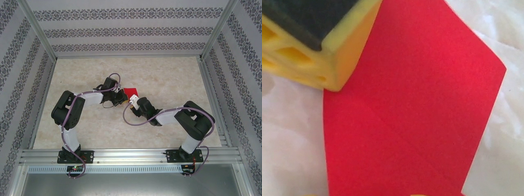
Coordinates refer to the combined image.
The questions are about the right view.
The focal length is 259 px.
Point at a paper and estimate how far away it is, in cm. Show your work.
Location: (415, 114)
Opposite edges: (323, 93), (480, 139)
Size in the image = sqrt((480 - 323)^2 + (139 - 93)^2) = 164 px
Real size ≈ 9.6 cm
Depth = focal length * real size / size in the image = 259 * 9.6 / 164 = 15.2 cm
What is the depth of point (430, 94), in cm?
15.4
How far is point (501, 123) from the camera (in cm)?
16.2
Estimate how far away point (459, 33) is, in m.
0.18
